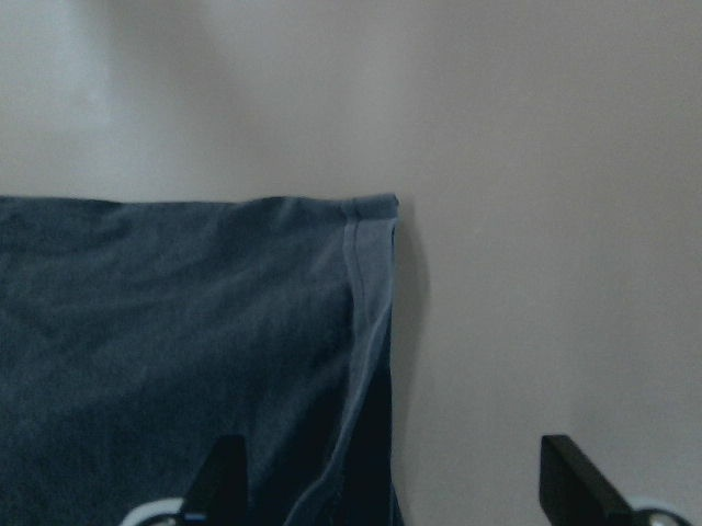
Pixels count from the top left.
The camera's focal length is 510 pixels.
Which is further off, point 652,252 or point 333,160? point 333,160
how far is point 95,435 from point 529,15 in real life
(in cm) 30.6
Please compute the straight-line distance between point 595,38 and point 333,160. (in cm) 16.3
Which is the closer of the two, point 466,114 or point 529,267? point 529,267
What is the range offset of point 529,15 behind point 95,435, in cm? 10.4
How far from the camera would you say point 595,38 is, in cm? 28.3
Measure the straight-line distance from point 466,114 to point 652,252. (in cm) 11.1
